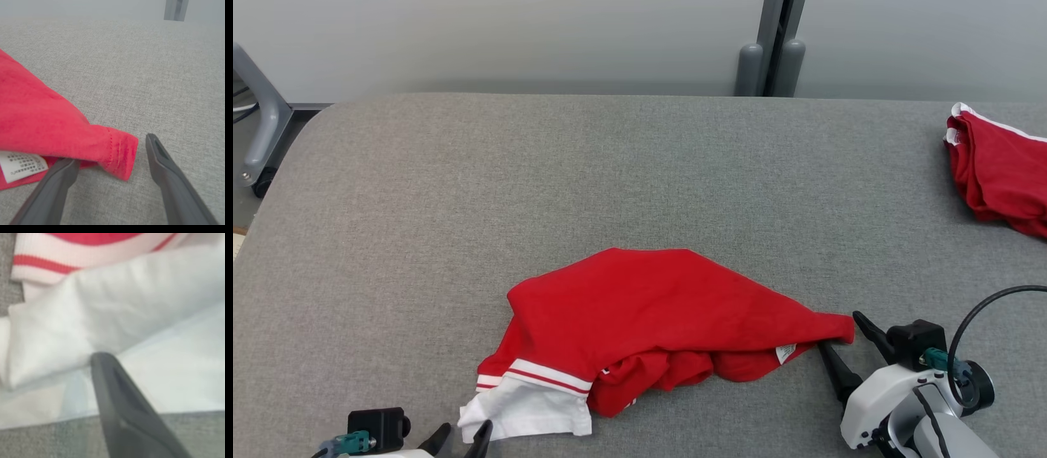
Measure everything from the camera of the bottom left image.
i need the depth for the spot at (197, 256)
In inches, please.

About 3.6 inches.

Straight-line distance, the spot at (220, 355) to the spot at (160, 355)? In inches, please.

About 0.8 inches.

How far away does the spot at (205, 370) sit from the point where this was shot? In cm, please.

About 13.0 centimetres.

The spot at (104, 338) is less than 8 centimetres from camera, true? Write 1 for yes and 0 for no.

0

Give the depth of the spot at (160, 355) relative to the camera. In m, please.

About 0.126 metres.

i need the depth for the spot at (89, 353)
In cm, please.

About 10.3 centimetres.

